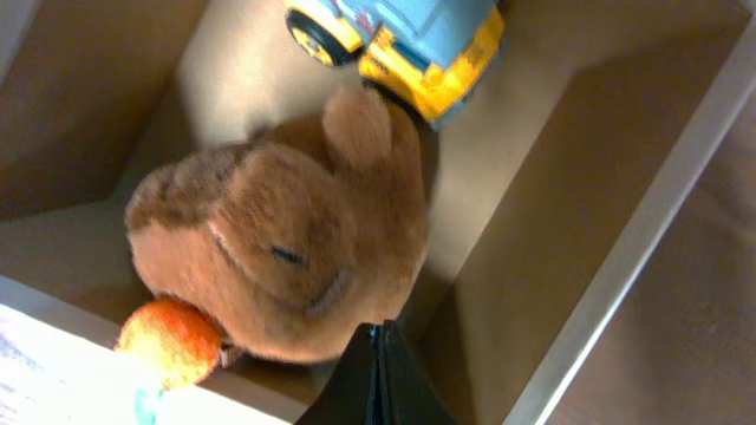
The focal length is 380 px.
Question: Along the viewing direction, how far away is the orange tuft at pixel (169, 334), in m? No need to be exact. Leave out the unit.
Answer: 0.10

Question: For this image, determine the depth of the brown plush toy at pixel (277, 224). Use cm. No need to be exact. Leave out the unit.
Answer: 11

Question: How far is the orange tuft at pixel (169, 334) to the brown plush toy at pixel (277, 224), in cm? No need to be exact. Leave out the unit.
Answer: 4

